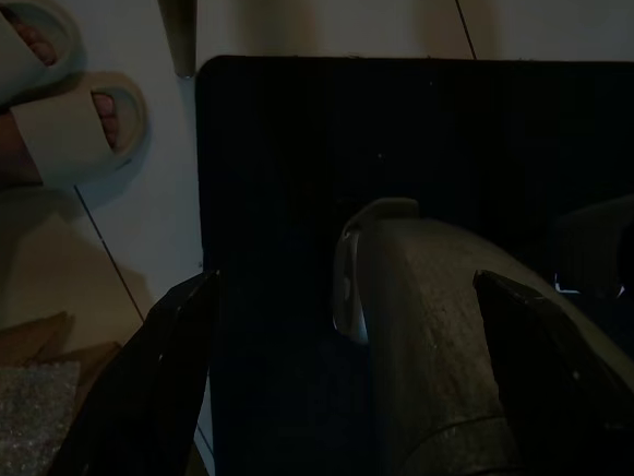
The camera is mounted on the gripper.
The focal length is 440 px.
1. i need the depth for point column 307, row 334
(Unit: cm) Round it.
The camera is 63 centimeters from point column 307, row 334.
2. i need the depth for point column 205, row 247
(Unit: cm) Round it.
The camera is 59 centimeters from point column 205, row 247.
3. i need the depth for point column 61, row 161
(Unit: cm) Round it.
The camera is 50 centimeters from point column 61, row 161.
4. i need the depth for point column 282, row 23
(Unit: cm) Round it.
The camera is 56 centimeters from point column 282, row 23.
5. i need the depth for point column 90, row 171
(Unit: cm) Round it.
The camera is 53 centimeters from point column 90, row 171.
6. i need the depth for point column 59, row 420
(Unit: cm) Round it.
The camera is 38 centimeters from point column 59, row 420.
